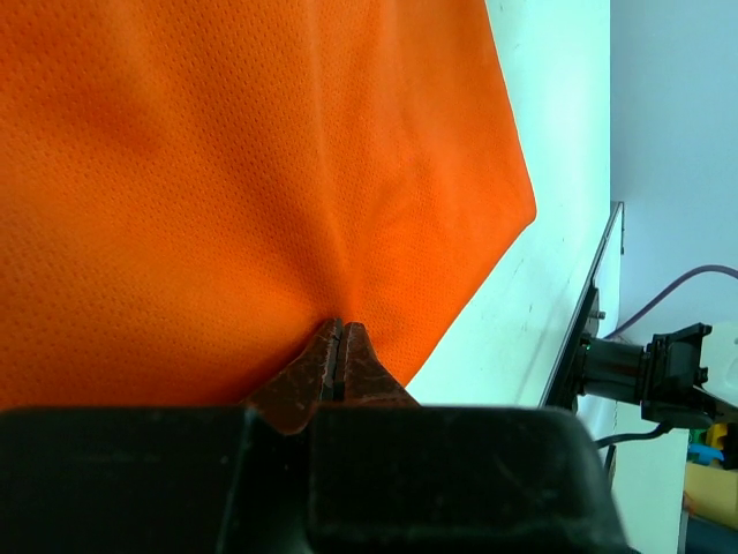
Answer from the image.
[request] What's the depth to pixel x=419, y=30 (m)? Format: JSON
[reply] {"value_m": 0.18}
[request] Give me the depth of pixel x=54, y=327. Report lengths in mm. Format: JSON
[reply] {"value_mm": 88}
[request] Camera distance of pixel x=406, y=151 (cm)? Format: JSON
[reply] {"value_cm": 18}
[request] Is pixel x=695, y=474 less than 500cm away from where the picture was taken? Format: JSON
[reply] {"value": true}
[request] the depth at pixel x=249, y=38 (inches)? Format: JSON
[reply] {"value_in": 4}
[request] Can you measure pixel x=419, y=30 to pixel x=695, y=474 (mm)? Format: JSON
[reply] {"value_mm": 2791}
